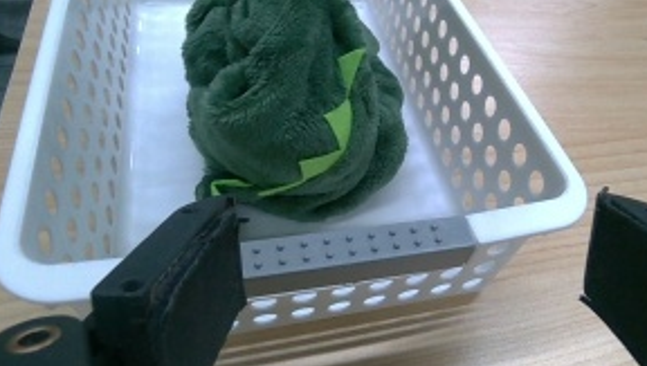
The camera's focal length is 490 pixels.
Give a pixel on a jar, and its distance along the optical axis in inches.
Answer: Not visible.
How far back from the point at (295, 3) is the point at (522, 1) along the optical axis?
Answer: 8 inches.
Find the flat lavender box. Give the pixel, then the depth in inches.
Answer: No flat lavender box in this image.
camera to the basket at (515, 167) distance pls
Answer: 7 inches.
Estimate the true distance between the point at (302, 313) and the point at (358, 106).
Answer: 3 inches.
